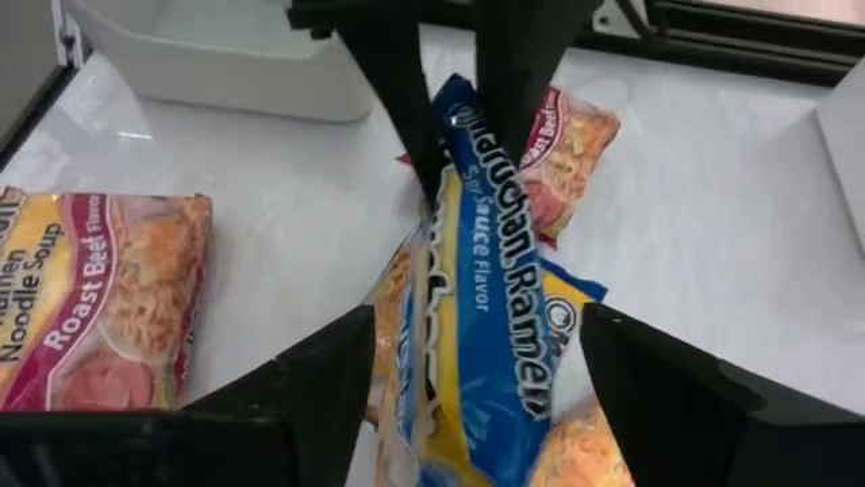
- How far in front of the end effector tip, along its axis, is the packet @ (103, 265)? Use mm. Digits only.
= 99
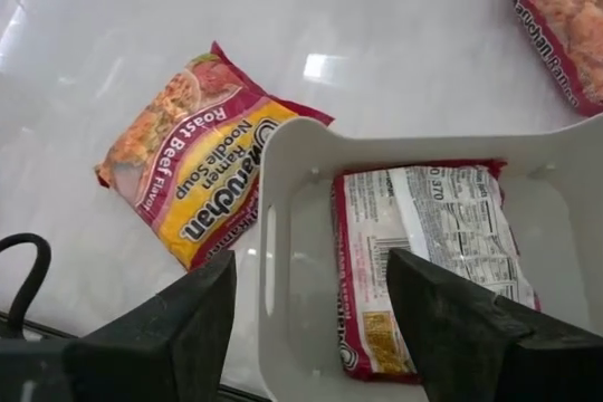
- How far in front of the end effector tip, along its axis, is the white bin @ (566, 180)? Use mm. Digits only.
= 124
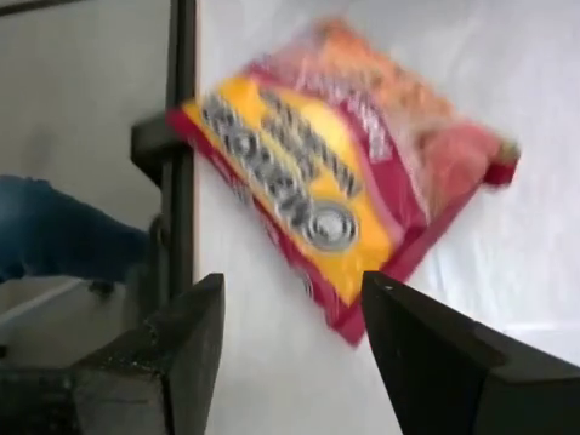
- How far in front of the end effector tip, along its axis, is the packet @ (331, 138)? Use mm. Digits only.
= 78
